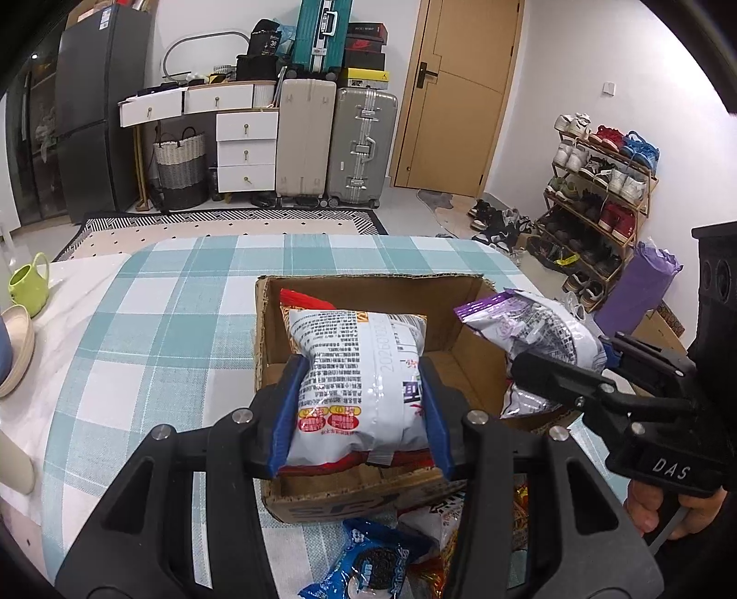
Input: Is the point at x=476, y=169 at less than 70 inches from the camera?
Output: no
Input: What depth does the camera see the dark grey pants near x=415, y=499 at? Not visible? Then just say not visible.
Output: not visible
Input: What distance is the open box near x=465, y=363 from the camera at? Not visible? Then just say not visible.
Output: ~12.4 inches
Input: Give me the depth of the checked cloth near x=161, y=322. Not visible? Then just say not visible.
Output: ~13.8 inches
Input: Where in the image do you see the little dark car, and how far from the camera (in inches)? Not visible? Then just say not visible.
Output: not visible
